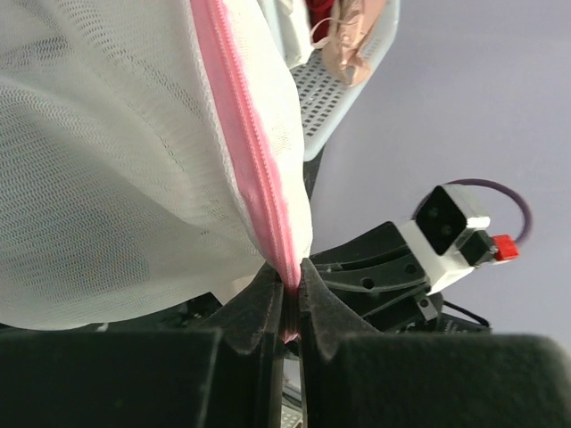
Please tell me the depth of point (181,404) as seen from the camera. [metres] No need to be exact. Format: JSON
Answer: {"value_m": 0.03}
Next, the distance between point (310,40) and point (399,292). [metres] No need to be exact. Format: JSON
Answer: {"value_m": 0.34}
Which is further into the scene, point (351,250) or point (310,40)? Format: JSON
Answer: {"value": "point (310,40)"}
Tell me if point (359,201) is beyond 0.47m from the camera. Format: JSON
Answer: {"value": true}
Is point (37,302) or point (368,289) the nearer one? Format: JSON
Answer: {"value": "point (37,302)"}
Please tell me the depth of point (399,292) as seen from the camera. [metres] No need to be exact. Format: JSON
Answer: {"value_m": 0.26}
